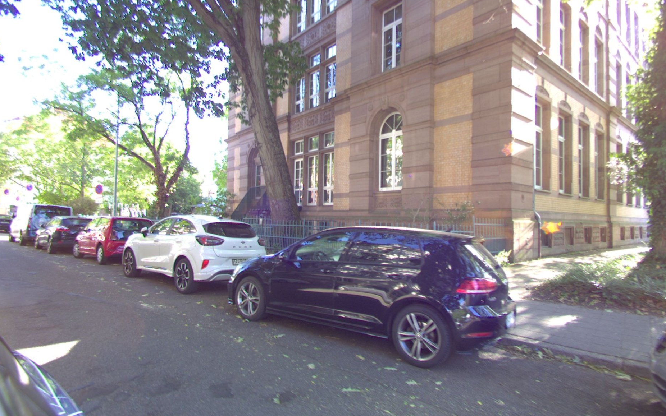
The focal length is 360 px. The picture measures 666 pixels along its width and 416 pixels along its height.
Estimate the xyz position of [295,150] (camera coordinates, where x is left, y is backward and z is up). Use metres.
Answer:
(2.03, -19.57, 3.05)

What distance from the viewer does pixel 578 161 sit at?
14321 millimetres

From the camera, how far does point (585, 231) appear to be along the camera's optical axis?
14.4 meters

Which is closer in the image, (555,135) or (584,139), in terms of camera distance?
(555,135)

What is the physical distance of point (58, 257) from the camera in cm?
1165

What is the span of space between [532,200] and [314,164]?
10199 millimetres

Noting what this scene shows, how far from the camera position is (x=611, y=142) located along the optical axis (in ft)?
55.8

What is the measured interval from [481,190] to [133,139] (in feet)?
67.1

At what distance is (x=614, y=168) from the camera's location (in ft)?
56.8

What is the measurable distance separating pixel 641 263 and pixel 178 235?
950cm

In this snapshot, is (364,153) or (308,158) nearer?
(364,153)

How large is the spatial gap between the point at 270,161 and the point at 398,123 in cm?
532

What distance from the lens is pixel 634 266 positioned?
23.5 ft

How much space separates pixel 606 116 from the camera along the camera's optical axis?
56.0ft

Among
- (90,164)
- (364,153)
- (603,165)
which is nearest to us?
(364,153)

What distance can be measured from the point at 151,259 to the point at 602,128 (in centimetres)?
1925

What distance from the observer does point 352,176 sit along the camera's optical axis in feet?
49.2

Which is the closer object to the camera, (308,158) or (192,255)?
(192,255)

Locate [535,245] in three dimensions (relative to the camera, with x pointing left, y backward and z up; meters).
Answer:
(-6.08, -10.84, -1.11)

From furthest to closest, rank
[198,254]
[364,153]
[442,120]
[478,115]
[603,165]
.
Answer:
[603,165] > [364,153] > [442,120] > [478,115] > [198,254]

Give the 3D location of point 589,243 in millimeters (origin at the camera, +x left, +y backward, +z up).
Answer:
(-10455, -14680, -1390)

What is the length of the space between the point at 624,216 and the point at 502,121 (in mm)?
13280

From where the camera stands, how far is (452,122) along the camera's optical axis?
11.8 m
